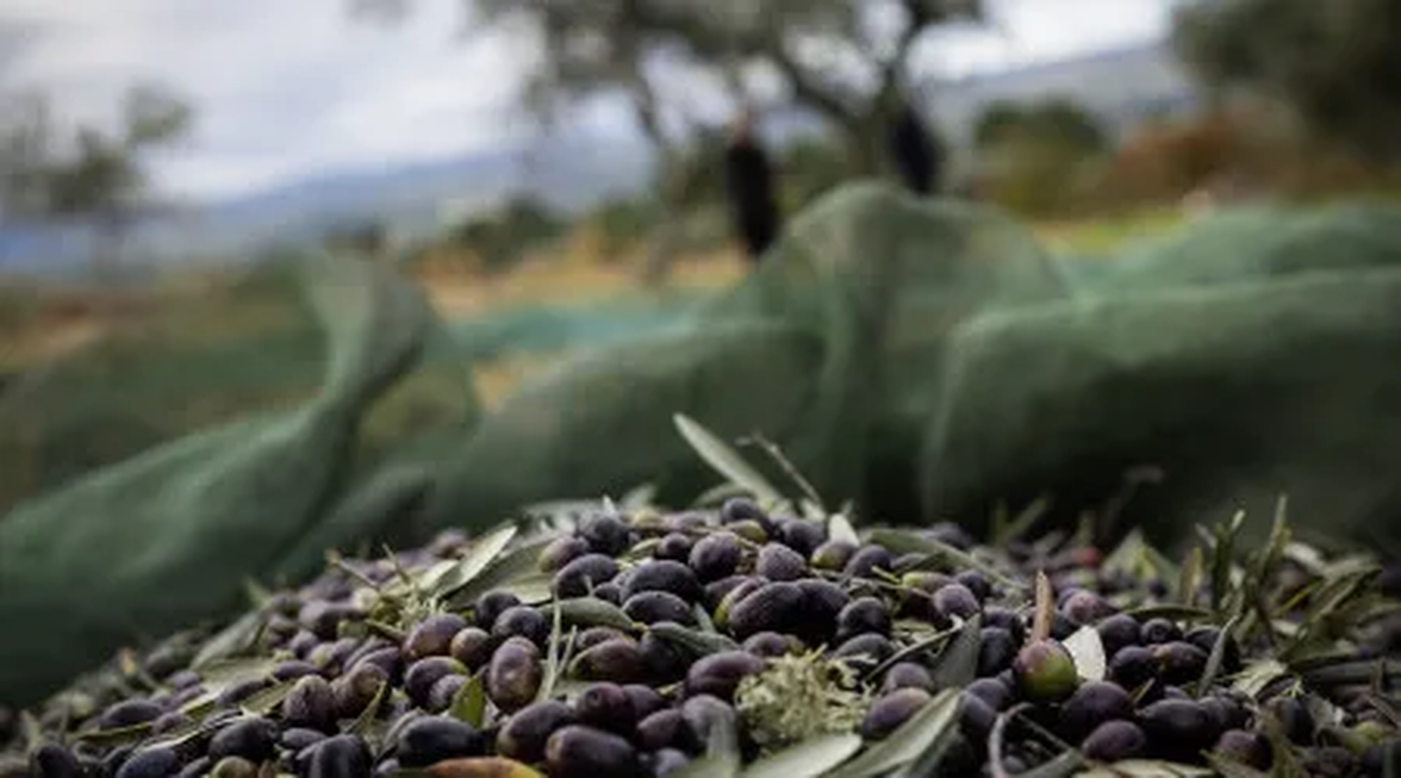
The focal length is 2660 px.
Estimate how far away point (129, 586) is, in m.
0.94
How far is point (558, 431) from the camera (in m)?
0.98
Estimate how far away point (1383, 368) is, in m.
0.97
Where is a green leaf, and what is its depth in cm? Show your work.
Position in the image: (941, 555)
Opposite edges: (873, 533), (1025, 586)
Span in pixels = sqrt((1025 - 873)^2 + (586 - 533)^2) = 161 px
Actual span ≈ 4.6 cm
Depth = focal length * actual span / span in pixels = 2660 * 4.6 / 161 = 76.0 cm
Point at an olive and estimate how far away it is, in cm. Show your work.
Position in the image: (437, 742)
Opposite edges: (396, 745), (484, 739)
Span in pixels = sqrt((484 - 396)^2 + (745 - 739)^2) = 88 px
Actual span ≈ 2.1 cm
Depth = focal length * actual span / span in pixels = 2660 * 2.1 / 88 = 63.5 cm
